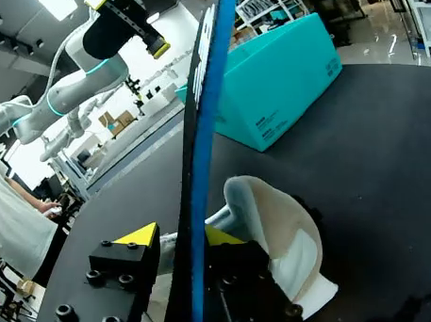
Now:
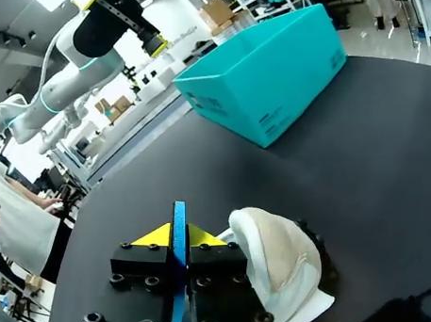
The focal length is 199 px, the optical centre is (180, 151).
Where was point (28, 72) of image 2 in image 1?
[34, 80]
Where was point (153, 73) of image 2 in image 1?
[157, 89]
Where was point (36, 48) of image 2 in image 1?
[43, 57]
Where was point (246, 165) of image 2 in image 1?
[243, 168]
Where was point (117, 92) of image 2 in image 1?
[121, 107]
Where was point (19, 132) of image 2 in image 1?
[23, 132]
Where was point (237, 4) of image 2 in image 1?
[241, 21]
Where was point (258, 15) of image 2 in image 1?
[262, 33]
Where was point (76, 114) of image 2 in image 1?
[80, 124]
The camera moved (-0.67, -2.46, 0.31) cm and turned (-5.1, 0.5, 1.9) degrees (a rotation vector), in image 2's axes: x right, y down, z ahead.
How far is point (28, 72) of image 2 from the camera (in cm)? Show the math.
Match in image 1: (34, 80)
Lens distortion: too large to triangulate
Estimated depth ≈ 364.8 cm
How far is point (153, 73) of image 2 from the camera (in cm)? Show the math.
Match in image 1: (157, 89)
Lens distortion: too large to triangulate
Estimated depth ≈ 378.8 cm
